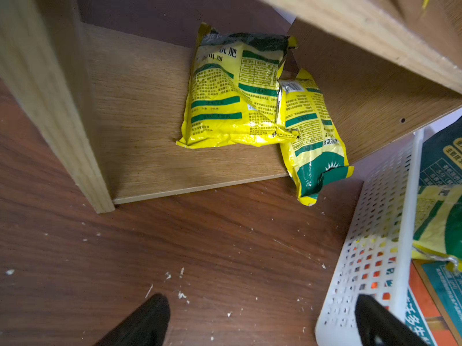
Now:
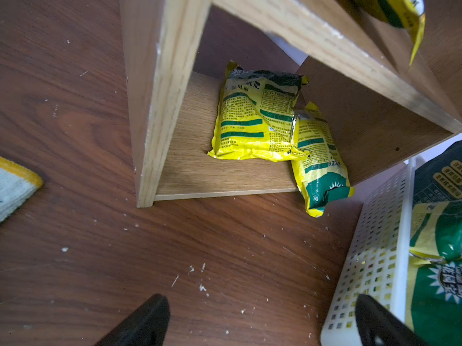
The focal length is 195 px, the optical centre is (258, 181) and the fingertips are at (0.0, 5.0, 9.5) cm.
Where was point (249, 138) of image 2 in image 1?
[224, 120]
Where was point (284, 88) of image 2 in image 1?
[266, 54]
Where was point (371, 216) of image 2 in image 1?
[372, 198]
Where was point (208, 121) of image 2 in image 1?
[177, 102]
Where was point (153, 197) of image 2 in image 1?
[110, 201]
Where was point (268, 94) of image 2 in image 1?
[247, 64]
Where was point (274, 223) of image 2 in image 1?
[263, 215]
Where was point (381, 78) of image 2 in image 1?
[380, 32]
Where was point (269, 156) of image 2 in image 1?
[250, 141]
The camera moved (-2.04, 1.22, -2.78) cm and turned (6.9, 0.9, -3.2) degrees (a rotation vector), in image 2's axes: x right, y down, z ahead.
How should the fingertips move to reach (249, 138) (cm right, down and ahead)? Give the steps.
Same point in image 1: (224, 120)
Lens distortion: small
Without the rotation = (224, 120) rotated by (-6.9, -0.9, 3.2) degrees = (225, 143)
Parallax in x = 225 − 249 = -24 px
Pixels from centre = 225 − 258 = -33 px
Depth = (focal length × move right − pixels from centre × move ahead) ÷ parallax = (195 × (-2.04) − (-33) × (-2.78)) ÷ (-24) = (-397.8 − 91.74) ÷ (-24) = -489.54 ÷ (-24) = 20.4 cm
Right of the camera ≈ -1.0 cm
Down from the camera ≈ -4.3 cm
Offset = (right, down, depth) − fingertips = (-1.0, -4.3, 20.4) − (0.0, 5.0, 9.5) = (-1.0, -9.3, 10.9) cm
Between the fingers? no
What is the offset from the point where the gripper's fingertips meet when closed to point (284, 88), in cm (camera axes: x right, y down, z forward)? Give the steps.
Same point in image 1: (266, 54)
Lens distortion: small
Without the rotation = (266, 54) rotated by (-6.9, -0.9, 3.2) degrees = (268, 86)
Parallax in x = 268 − 284 = -16 px
Pixels from centre = 268 − 258 = 10 px
Depth = (focal length × move right − pixels from centre × move ahead) ÷ parallax = (195 × (-2.04) − 10 × (-2.78)) ÷ (-16) = (-397.8 − (-27.8)) ÷ (-16) = -370 ÷ (-16) = 23.1 cm
Right of the camera ≈ 3.1 cm
Down from the camera ≈ -10.4 cm
Offset = (right, down, depth) − fingertips = (3.1, -10.4, 23.1) − (0.0, 5.0, 9.5) = (3.1, -15.4, 13.6) cm
Between the fingers? no
